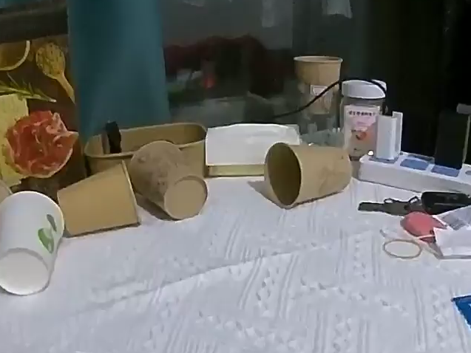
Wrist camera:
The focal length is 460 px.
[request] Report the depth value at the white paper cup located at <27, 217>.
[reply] 388 millimeters.
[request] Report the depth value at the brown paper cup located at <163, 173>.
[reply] 492 millimeters.
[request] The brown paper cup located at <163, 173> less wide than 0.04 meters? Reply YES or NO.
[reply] NO.
